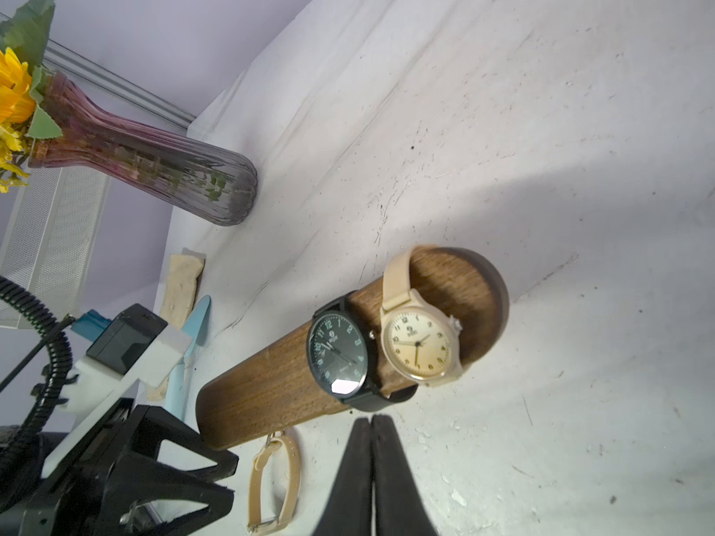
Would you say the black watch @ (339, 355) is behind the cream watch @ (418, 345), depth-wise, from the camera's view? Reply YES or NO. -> YES
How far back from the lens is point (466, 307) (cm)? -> I'd say 11.9cm.
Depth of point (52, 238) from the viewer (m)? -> It's 0.498m away.
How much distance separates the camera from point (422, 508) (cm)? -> Estimated at 6.3cm.
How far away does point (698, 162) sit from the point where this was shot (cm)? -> The camera is 13.7cm from point (698, 162).
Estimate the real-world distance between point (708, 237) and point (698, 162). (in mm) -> About 35mm apart.
